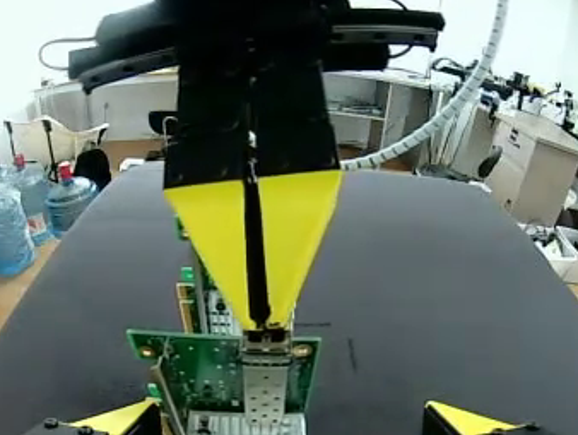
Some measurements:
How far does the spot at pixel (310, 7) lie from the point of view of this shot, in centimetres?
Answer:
Roughly 10.9 centimetres from the viewpoint.
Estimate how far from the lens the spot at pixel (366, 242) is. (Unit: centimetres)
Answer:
Maybe 44.0 centimetres.
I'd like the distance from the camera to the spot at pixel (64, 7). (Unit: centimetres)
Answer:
219.8 centimetres from the camera.
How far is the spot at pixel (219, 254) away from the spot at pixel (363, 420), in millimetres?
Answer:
Somewhere around 206 millimetres.
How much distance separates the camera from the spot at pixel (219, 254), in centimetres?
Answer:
9.8 centimetres or so.
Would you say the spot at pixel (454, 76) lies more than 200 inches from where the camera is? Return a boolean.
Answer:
False
